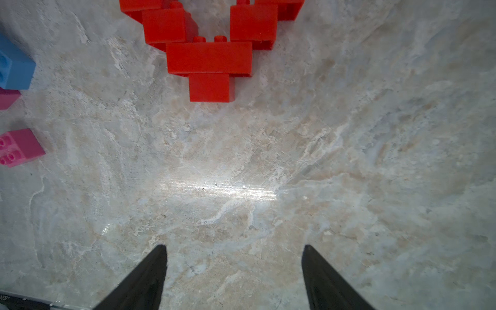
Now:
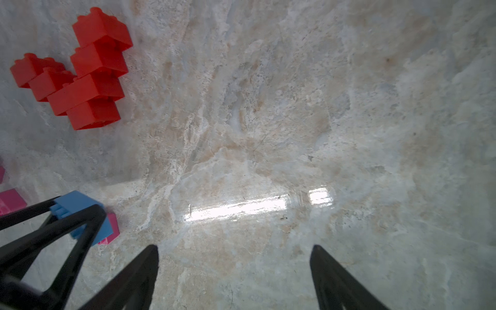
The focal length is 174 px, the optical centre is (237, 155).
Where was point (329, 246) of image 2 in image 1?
[399, 285]
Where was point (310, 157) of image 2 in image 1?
[428, 210]
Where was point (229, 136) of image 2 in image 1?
[358, 164]
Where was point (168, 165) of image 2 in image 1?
[270, 170]
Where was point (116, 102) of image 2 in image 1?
[236, 79]
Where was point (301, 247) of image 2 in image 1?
[372, 281]
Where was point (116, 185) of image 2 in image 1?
[192, 171]
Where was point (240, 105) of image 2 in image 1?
[388, 139]
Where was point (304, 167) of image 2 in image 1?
[417, 217]
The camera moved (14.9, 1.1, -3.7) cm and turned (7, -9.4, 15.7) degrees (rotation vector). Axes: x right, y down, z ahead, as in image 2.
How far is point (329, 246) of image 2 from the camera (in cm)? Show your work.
Same point in image 1: (399, 285)
Lens distortion: small, but non-square pixels can throw off triangulation
Estimated depth: about 18.5 cm
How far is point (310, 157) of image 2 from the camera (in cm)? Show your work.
Same point in image 1: (428, 210)
Lens distortion: small
Corrected for the turn = (428, 210) rotated by (-7, 9.4, -15.7) degrees = (529, 176)
Shift in x = 529 - 310 = 219 px
Pixels from centre = 529 - 237 = 292 px
Depth = (focal length * move right - pixels from centre * move ahead) / shift = (174 * 14.9 - 292 * (-3.7)) / 219 = (2592.6 - (-1080.4)) / 219 = 3673 / 219 = 16.8 cm
